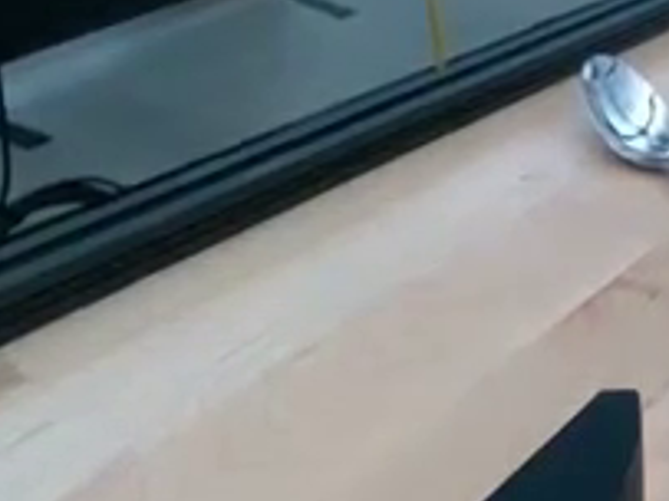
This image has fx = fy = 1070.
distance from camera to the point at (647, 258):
40.3 centimetres
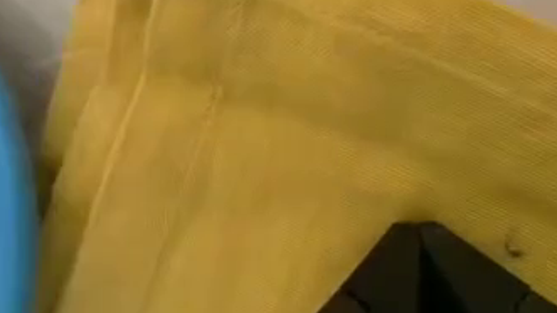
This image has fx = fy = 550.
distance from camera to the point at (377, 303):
6.9 centimetres
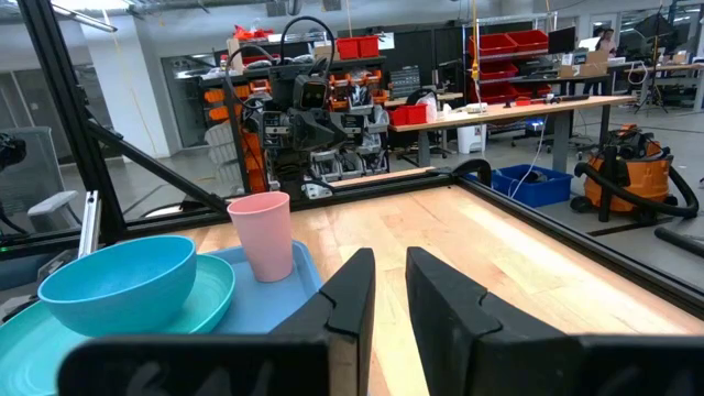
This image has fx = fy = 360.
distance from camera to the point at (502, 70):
372.9 centimetres
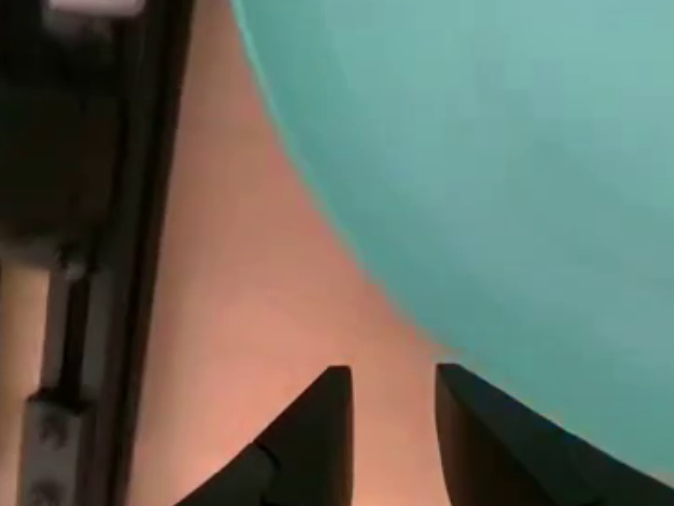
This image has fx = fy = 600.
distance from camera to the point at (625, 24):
14.2 centimetres
